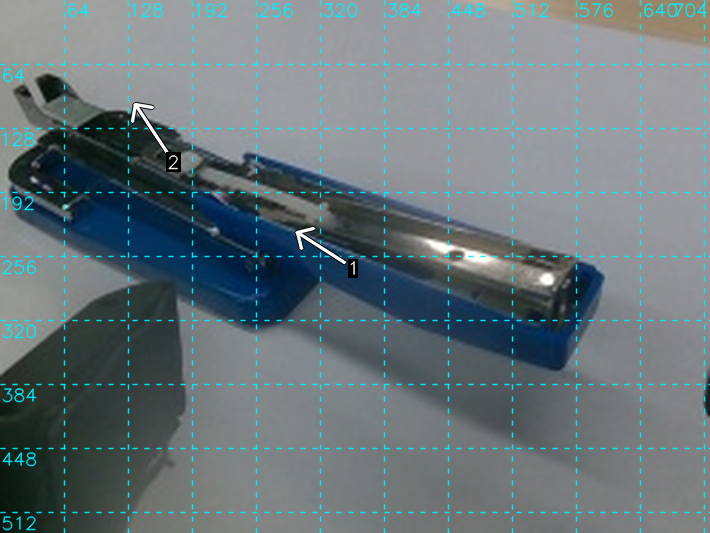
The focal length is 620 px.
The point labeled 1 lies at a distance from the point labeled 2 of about 168 mm.
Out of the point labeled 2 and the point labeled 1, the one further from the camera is the point labeled 2.
